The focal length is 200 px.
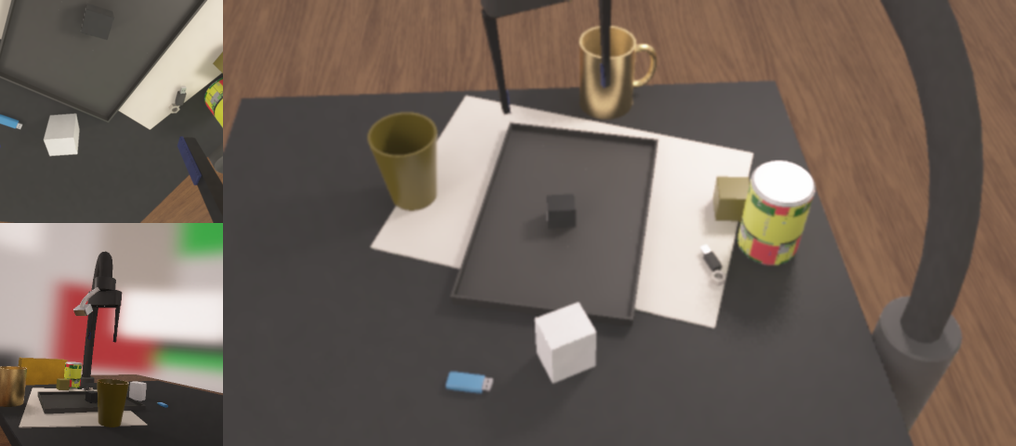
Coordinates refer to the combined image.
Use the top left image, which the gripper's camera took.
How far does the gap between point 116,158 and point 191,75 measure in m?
0.250

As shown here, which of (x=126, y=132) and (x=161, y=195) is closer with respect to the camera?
(x=126, y=132)

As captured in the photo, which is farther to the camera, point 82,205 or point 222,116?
point 82,205

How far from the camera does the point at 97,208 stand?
0.627 m

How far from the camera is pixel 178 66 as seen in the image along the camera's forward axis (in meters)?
0.322

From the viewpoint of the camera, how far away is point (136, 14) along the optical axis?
264mm

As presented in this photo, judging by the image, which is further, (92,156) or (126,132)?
(92,156)

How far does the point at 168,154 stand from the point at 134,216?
0.343m

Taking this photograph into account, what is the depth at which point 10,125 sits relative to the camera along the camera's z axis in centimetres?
37.0

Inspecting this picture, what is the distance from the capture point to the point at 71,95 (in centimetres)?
33.9

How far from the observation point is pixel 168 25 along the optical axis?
10.90 inches

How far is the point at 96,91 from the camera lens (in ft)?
1.106

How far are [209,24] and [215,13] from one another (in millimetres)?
14

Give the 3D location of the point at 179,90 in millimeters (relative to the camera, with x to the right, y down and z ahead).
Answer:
(120, -36, 352)

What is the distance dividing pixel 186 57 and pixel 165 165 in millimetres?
290

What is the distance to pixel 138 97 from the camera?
1.167 feet

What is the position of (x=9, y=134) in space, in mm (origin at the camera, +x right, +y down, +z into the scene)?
(-211, 48, 395)
